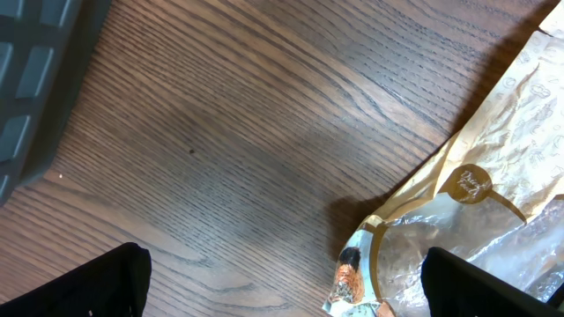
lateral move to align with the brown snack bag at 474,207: Right 108 millimeters
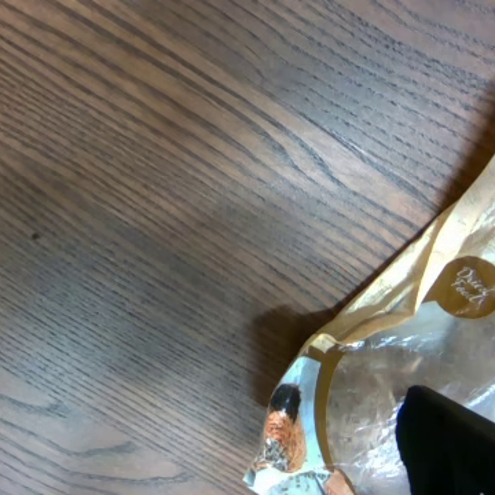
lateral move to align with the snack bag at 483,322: Right 109 millimeters
